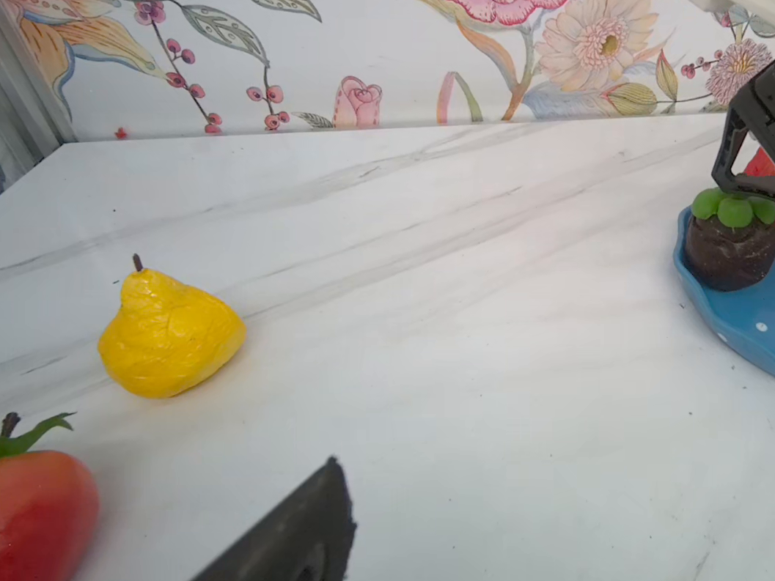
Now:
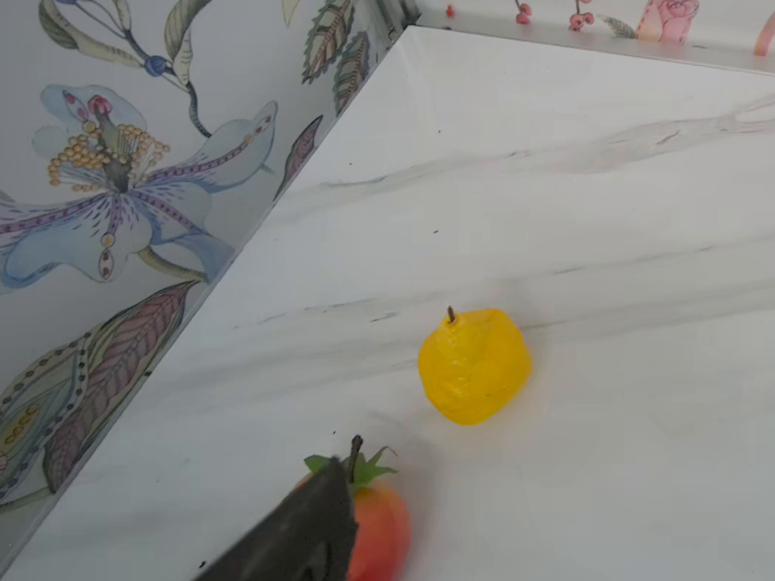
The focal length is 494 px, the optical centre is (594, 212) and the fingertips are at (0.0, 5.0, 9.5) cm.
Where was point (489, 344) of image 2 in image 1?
[190, 297]
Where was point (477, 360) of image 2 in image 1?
[176, 307]
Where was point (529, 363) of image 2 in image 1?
[244, 338]
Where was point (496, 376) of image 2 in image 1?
[202, 319]
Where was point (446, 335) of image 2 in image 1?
[133, 285]
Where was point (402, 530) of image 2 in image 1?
[84, 486]
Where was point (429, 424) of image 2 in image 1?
[121, 426]
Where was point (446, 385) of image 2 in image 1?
[138, 338]
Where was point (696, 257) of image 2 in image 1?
[404, 233]
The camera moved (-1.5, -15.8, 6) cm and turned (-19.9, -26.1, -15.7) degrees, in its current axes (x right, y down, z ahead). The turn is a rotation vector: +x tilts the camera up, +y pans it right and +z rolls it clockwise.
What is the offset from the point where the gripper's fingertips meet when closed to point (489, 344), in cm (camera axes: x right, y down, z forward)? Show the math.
In image 1: (190, 297)
Lens distortion: small
Without the rotation = (190, 297) rotated by (19.9, 26.1, 15.7) degrees = (486, 58)
Shift in y = 58 - 344 = -286 px
Pixels from centre = 58 - 212 = -154 px
Depth = (focal length * move down - pixels from centre * move ahead) / shift = (494 * (-15.8) - (-154) * 6) / (-286) = (-7805.2 - (-924)) / (-286) = -6881.2 / (-286) = 24.1 cm
Right of the camera ~ -5.1 cm
Down from the camera ~ 6.0 cm
Offset = (right, down, depth) - fingertips = (-5.1, 6.0, 24.1) - (0.0, 5.0, 9.5) = (-5.1, 1.0, 14.6) cm
Between the fingers? no
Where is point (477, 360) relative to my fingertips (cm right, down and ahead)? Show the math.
In image 1: (176, 307)
Lens distortion: small
Without the rotation = (176, 307) rotated by (19.9, 26.1, 15.7) degrees = (477, 64)
Shift in y = 64 - 360 = -296 px
Pixels from centre = 64 - 212 = -148 px
Depth = (focal length * move down - pixels from centre * move ahead) / shift = (494 * (-15.8) - (-148) * 6) / (-296) = (-7805.2 - (-888)) / (-296) = -6917.2 / (-296) = 23.4 cm
Right of the camera ~ -5.5 cm
Down from the camera ~ 6.6 cm
Offset = (right, down, depth) - fingertips = (-5.5, 6.6, 23.4) - (0.0, 5.0, 9.5) = (-5.5, 1.6, 13.9) cm
Between the fingers? no
